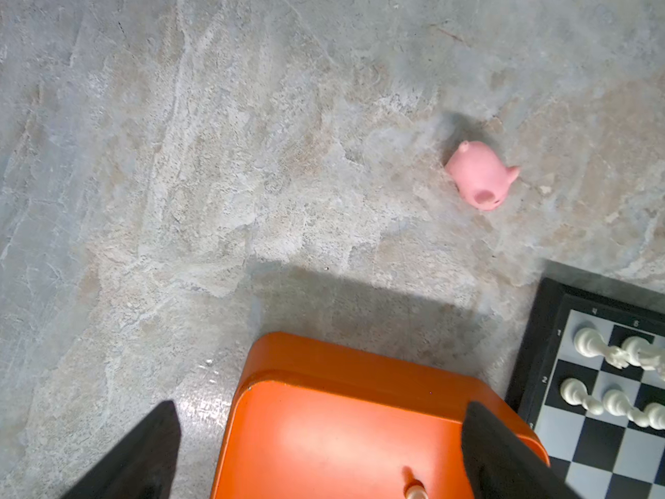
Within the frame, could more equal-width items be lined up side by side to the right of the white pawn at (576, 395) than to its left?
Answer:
no
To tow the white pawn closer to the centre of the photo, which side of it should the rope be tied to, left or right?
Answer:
left
